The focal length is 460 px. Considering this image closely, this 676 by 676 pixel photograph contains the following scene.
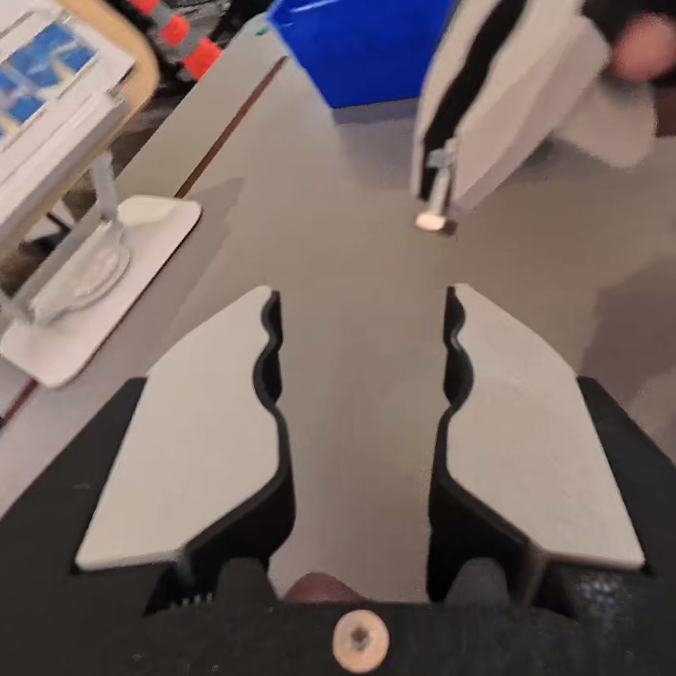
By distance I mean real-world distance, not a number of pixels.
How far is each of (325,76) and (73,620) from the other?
0.48 meters

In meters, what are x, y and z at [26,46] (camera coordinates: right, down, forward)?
(-0.238, -0.225, 0.362)

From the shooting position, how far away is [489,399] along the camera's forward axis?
0.09 m

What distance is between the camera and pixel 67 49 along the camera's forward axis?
375 millimetres

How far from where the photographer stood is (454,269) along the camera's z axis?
298mm

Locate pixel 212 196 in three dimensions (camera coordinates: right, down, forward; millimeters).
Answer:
(-131, -151, 491)

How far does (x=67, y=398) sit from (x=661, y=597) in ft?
1.47

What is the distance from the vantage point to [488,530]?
6.6 cm

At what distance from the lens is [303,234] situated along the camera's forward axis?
0.39 metres

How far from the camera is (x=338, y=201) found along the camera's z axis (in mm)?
392

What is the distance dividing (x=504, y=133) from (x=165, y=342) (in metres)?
0.34

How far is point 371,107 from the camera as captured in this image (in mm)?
448

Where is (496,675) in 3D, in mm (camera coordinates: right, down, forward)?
(16, 34, 47)

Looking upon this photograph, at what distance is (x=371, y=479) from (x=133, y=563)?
0.648 feet

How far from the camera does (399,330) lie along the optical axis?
293mm

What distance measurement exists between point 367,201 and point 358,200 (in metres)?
0.01

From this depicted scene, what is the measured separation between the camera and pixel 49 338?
47.1 centimetres

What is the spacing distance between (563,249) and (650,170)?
0.08 m
